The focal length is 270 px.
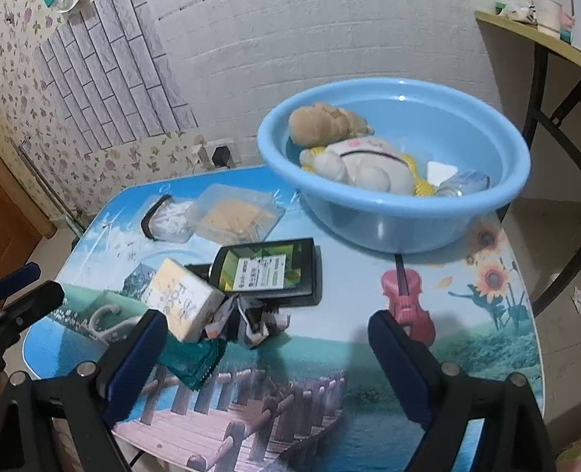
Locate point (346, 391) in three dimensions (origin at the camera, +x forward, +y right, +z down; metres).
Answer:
(0.162, 0.040, 0.106)

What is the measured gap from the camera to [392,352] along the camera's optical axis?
0.285ft

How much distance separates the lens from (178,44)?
23.73 inches

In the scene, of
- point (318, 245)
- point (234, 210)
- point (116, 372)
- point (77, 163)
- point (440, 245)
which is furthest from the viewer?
point (77, 163)

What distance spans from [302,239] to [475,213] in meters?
0.143

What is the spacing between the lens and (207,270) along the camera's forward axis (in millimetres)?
229

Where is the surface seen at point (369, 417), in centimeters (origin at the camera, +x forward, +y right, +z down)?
(14.6, 5.5, 11.9)

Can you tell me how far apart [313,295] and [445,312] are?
0.357 ft

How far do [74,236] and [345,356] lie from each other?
186.0 centimetres

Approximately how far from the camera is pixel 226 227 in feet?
0.907

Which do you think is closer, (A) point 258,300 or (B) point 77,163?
(A) point 258,300

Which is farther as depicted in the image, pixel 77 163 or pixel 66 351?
pixel 77 163

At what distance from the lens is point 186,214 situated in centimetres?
29.3

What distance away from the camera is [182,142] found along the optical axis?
2.911 feet

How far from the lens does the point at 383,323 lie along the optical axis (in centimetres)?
9.9

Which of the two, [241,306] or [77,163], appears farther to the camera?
[77,163]

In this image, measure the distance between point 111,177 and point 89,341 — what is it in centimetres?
111.5

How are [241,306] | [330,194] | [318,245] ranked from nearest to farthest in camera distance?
[330,194], [241,306], [318,245]

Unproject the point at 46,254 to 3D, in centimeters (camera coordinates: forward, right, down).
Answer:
(132.8, -168.5, 13.2)

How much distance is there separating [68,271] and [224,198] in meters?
0.276

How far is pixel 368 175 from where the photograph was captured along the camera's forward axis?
0.158 meters

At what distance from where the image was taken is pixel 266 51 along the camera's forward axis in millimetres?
616

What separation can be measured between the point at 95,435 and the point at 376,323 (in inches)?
4.05
